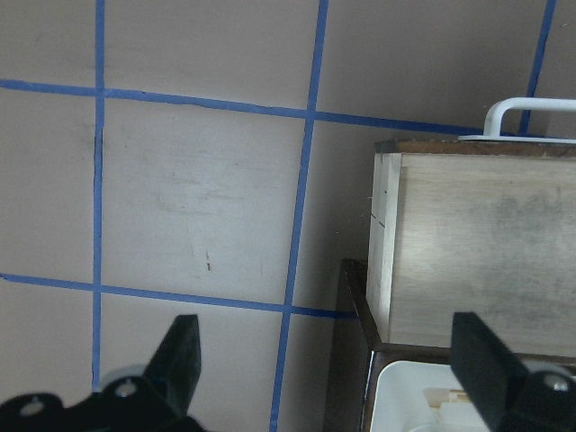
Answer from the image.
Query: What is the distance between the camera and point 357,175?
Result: Approximately 0.487 m.
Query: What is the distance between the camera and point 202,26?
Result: Approximately 0.456 m.
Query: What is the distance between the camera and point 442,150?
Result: Approximately 0.289 m.
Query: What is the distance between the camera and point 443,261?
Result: Approximately 0.352 m.
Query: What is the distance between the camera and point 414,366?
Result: Approximately 0.299 m.
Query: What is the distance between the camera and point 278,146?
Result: Approximately 0.481 m.
